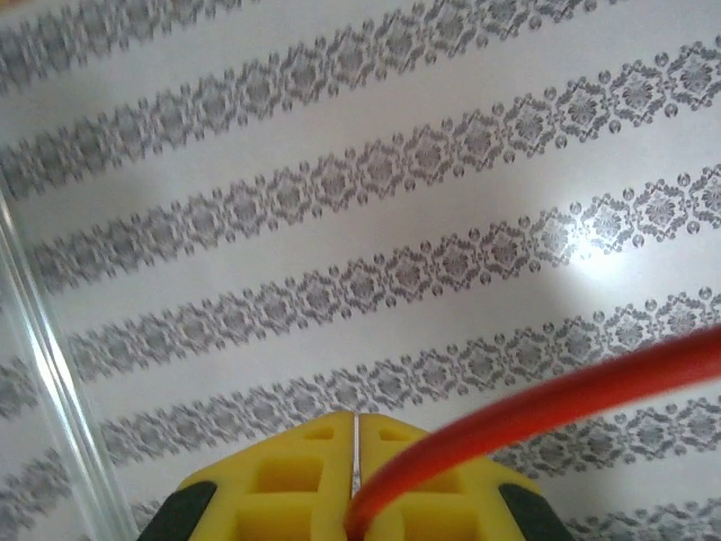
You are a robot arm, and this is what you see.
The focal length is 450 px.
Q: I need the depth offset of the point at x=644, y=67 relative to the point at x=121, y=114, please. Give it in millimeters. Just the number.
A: -82
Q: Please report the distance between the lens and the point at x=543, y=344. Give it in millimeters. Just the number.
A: 544
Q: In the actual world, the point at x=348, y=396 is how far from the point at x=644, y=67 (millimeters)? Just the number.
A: 519
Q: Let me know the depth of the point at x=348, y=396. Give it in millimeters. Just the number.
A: 588
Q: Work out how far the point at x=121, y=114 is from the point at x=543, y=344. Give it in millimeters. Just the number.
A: 607
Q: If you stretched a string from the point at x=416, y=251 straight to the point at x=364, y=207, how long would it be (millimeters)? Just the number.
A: 83
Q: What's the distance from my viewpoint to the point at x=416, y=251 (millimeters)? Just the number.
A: 546
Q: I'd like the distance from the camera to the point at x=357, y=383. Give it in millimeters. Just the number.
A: 584
